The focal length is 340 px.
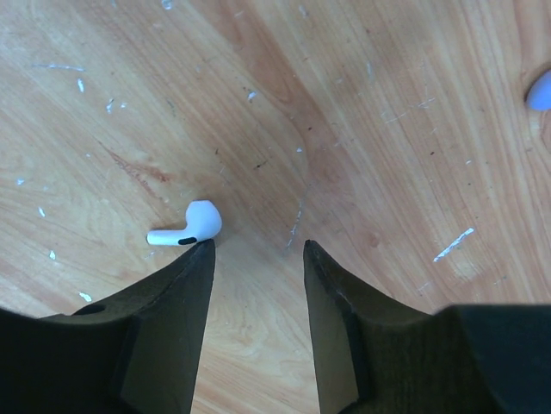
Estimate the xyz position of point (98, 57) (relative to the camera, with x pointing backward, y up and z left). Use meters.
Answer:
(-0.111, 0.049, 0.058)

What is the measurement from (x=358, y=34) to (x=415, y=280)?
13.4cm

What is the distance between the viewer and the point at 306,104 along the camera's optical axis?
13.0 cm

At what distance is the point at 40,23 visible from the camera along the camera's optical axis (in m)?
0.104

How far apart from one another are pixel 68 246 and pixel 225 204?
0.227ft

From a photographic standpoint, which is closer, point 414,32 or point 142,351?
point 142,351

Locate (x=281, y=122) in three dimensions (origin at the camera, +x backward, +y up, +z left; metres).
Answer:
(-0.132, 0.032, -0.003)

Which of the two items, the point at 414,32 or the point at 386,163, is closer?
the point at 414,32

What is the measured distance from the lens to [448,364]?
0.036 metres

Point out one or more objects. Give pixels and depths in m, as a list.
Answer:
- white earbud (203, 221): 0.143 m

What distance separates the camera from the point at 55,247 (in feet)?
0.464

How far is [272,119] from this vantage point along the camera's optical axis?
131mm

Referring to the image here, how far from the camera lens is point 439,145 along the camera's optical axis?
0.149 metres

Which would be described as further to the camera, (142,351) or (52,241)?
(52,241)

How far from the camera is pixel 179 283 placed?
96mm

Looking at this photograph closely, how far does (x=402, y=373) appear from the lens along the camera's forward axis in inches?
1.87

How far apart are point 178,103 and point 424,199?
12.0 cm

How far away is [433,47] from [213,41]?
0.273ft
